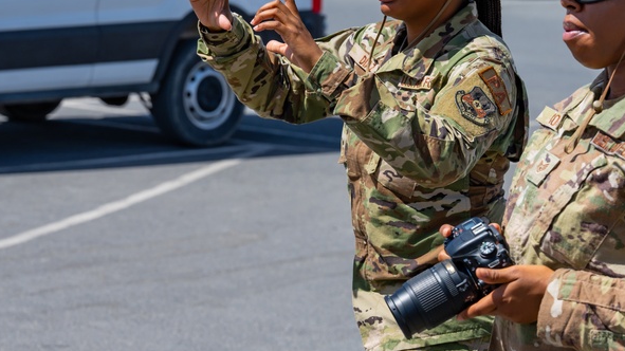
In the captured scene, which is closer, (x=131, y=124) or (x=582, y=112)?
(x=582, y=112)

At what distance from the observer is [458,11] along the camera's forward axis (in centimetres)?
664

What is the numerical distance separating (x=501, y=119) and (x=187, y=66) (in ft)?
43.9

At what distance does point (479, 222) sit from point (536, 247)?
4.8 inches

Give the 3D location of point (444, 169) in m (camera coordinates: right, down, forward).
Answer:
(0.28, -0.01, 5.69)

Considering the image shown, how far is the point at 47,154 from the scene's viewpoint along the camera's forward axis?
19135 millimetres

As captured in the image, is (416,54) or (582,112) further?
(416,54)

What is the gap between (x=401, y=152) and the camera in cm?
556

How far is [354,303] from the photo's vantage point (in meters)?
6.96

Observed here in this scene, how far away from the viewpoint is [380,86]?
18.4 feet

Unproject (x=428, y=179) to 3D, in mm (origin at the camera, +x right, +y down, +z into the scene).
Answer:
(246, 8, 5694)

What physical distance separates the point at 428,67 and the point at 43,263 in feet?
24.7

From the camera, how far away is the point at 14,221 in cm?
1537

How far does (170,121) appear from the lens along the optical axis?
19.6 metres

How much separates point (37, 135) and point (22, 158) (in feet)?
5.65

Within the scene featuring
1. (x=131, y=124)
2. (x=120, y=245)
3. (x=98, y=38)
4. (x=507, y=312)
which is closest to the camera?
(x=507, y=312)

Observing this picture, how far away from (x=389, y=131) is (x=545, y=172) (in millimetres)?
501

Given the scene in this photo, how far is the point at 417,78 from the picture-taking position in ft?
21.3

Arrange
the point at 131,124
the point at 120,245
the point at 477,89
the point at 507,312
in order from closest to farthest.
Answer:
the point at 507,312 → the point at 477,89 → the point at 120,245 → the point at 131,124

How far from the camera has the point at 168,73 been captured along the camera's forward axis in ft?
63.9

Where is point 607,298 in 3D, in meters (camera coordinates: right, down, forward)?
(0.52, 0.22, 4.77)

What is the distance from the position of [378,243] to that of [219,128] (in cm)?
1337

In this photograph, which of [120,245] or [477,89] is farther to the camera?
[120,245]
